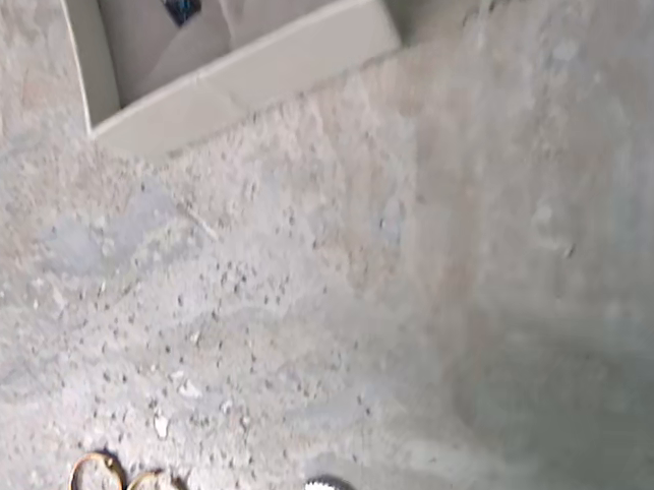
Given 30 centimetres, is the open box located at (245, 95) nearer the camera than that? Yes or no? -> yes
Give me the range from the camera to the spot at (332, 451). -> I'd estimate 17.5 centimetres.
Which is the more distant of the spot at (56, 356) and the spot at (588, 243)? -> It's the spot at (56, 356).
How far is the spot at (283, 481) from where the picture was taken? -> The camera is 17.7 centimetres from the spot at (283, 481).
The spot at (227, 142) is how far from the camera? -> Somewhere near 19.0 centimetres.
